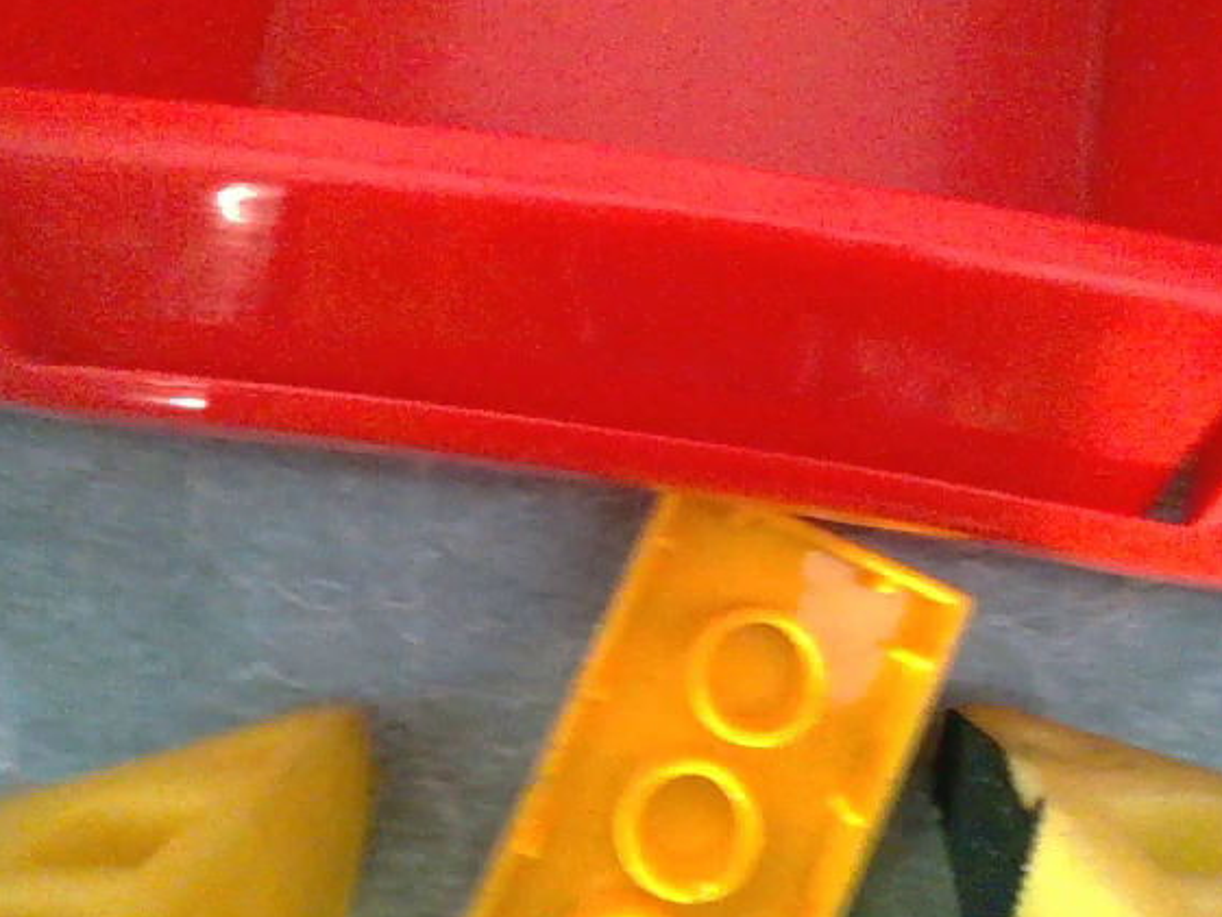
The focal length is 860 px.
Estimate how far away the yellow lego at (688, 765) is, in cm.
7.9
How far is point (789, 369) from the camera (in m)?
0.061
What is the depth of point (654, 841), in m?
0.081
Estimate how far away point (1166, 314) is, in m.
0.054
